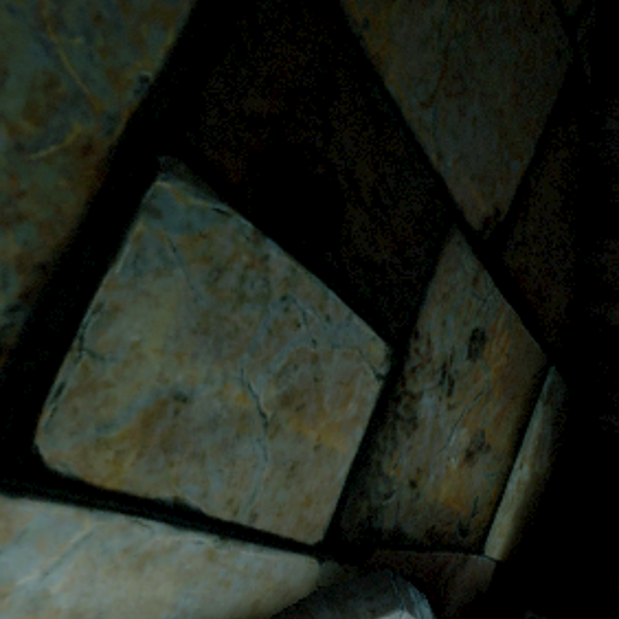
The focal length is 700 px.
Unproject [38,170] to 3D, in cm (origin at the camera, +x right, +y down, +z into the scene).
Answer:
(-19, -10, 59)

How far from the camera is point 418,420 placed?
109 cm

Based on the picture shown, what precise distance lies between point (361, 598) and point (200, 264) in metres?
0.59

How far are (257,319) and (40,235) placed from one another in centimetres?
25

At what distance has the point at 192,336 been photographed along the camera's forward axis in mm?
725

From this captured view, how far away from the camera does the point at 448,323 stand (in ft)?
3.65

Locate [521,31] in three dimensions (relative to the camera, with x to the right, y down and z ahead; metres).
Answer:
(0.34, -0.42, 1.11)

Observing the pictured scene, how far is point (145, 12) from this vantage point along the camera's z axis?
25.2 inches

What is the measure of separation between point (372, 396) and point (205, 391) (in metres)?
0.30

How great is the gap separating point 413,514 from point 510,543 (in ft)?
1.73

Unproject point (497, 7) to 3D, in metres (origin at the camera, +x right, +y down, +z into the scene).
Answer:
(0.28, -0.43, 1.05)

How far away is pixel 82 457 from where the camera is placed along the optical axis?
0.65 meters

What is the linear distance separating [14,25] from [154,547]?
465 mm

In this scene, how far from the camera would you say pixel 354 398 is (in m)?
0.95

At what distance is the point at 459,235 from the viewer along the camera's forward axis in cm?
109

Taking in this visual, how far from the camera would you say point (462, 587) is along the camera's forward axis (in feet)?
4.47

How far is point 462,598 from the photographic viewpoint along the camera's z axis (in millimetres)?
1372
